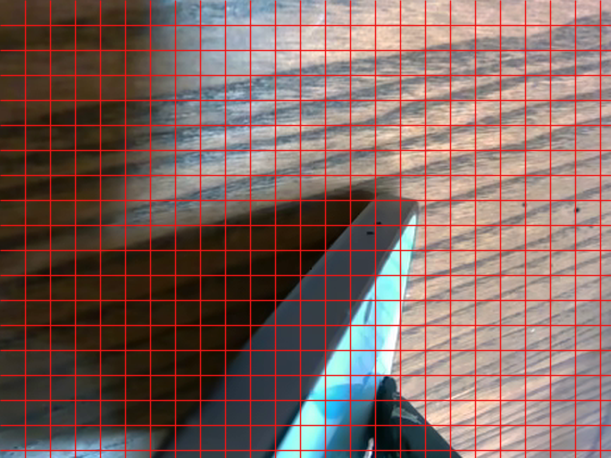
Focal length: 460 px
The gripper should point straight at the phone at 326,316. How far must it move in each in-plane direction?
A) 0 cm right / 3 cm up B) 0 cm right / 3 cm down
A) 0 cm right / 3 cm up
